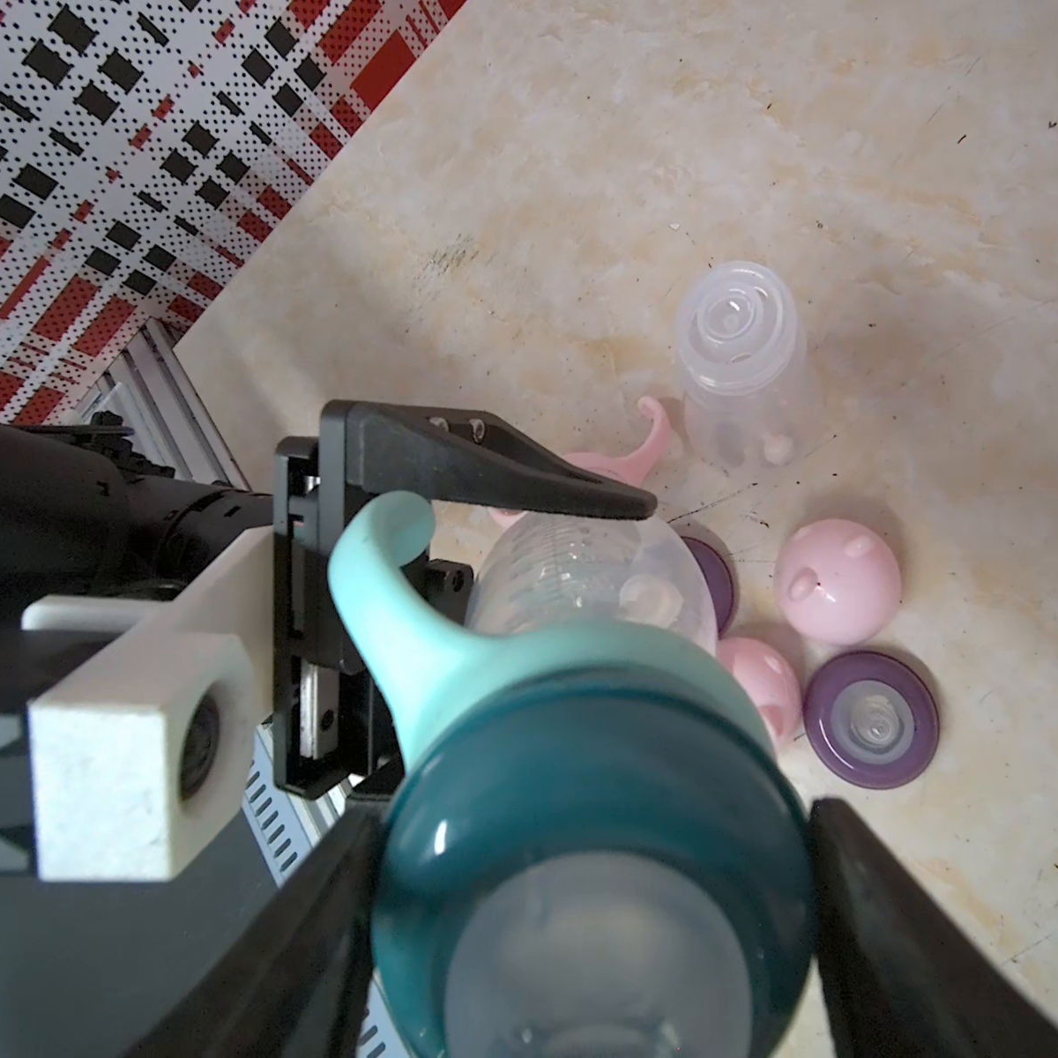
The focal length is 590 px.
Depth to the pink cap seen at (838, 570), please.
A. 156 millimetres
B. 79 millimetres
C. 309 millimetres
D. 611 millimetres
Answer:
C
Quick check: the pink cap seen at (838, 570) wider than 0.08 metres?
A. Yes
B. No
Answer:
B
